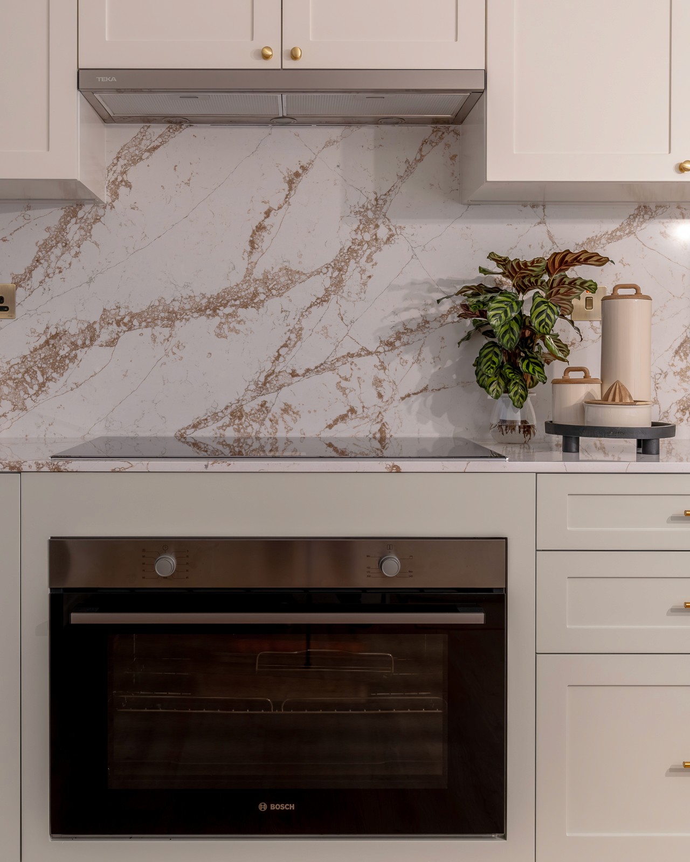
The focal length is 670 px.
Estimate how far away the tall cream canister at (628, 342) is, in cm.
161.9
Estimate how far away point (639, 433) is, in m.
1.520
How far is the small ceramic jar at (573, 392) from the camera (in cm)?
162.7
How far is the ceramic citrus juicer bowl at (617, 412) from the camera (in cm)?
153.6
